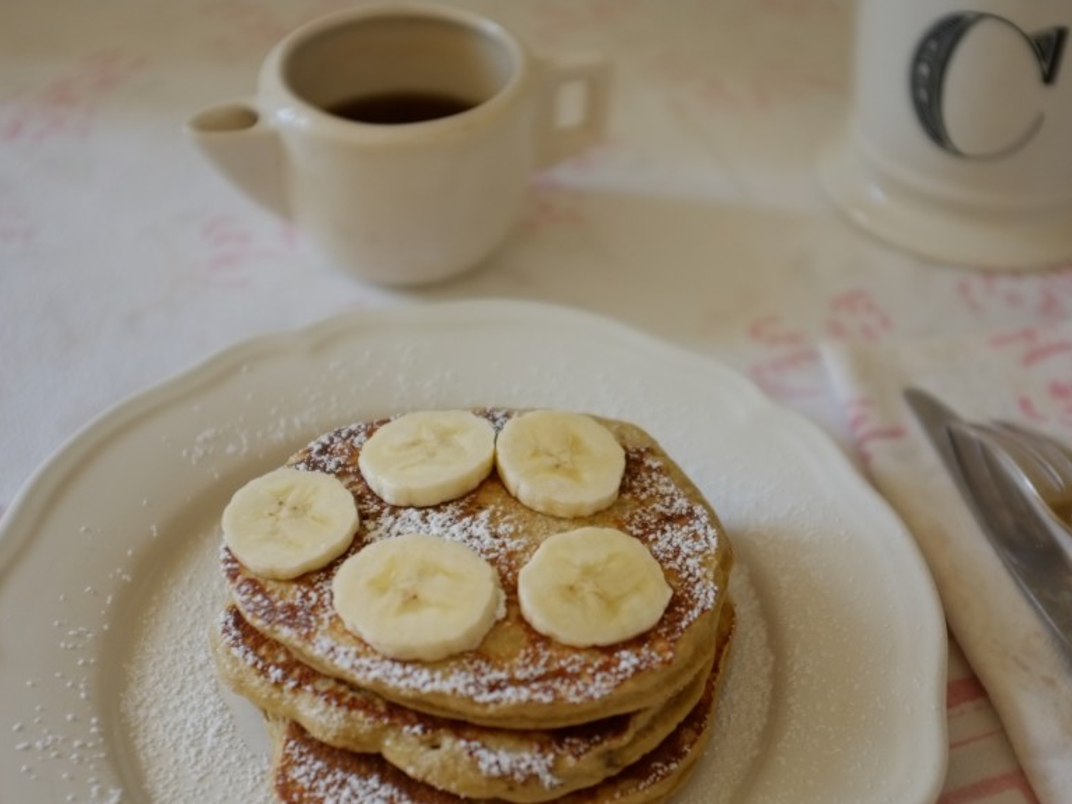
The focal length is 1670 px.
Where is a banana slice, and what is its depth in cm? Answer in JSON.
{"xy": [417, 596], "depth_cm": 34.5}
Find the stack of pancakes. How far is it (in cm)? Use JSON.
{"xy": [491, 698], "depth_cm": 33.4}
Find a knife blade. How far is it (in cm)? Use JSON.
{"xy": [1026, 544], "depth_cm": 40.1}
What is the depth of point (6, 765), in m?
0.337
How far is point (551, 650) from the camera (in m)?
0.342
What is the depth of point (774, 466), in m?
0.410
